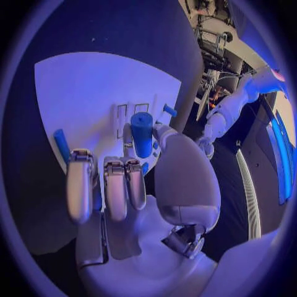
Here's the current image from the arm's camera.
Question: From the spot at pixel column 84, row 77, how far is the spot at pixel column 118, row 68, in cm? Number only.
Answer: 5.4

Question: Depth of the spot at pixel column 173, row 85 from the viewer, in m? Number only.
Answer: 0.245

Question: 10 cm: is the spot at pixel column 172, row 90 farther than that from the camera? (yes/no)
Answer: yes

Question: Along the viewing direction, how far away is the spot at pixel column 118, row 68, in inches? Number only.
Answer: 4.1

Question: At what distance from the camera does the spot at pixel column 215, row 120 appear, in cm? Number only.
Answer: 29.8

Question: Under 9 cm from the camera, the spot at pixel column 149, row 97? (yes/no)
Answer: no

